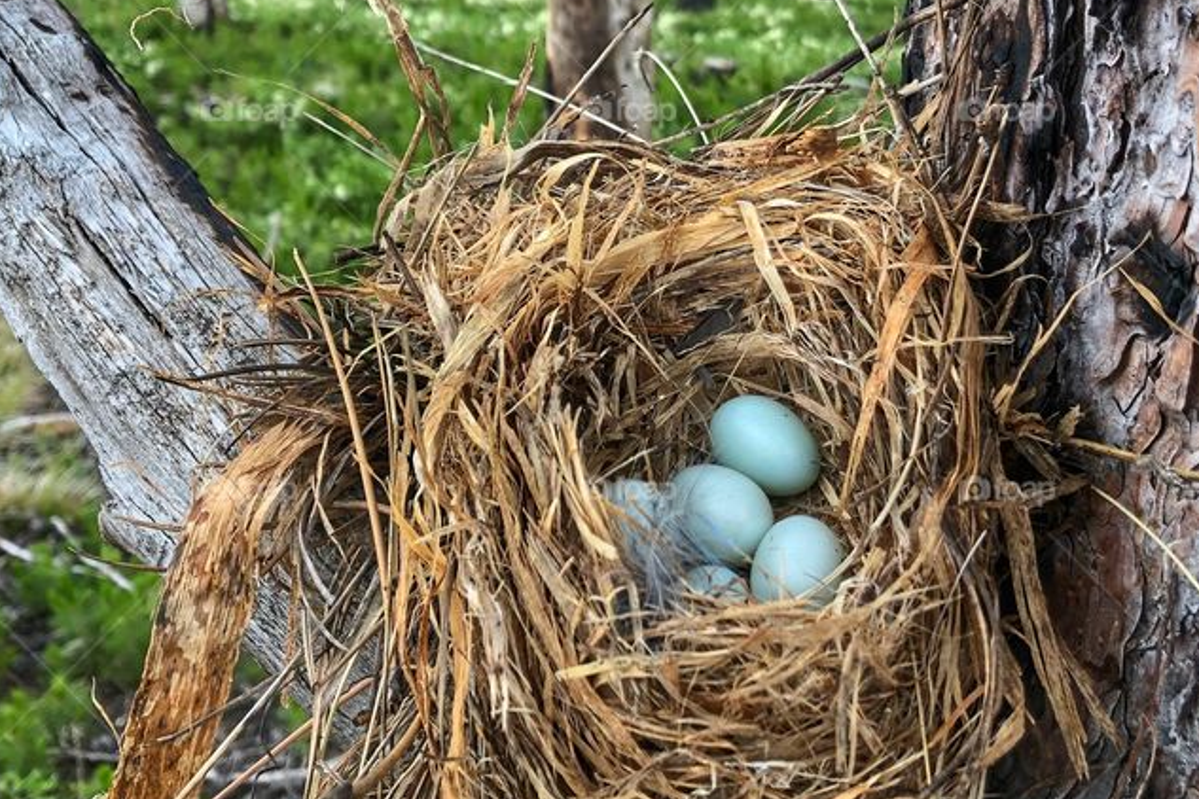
1. need width of the pale blue egg at [764, 443]
1.4 cm
2. what length is the pale blue egg at [764, 443]
2.1 cm
3. How far does the camera sit from the pale blue egg at [764, 443]?
28.7 cm
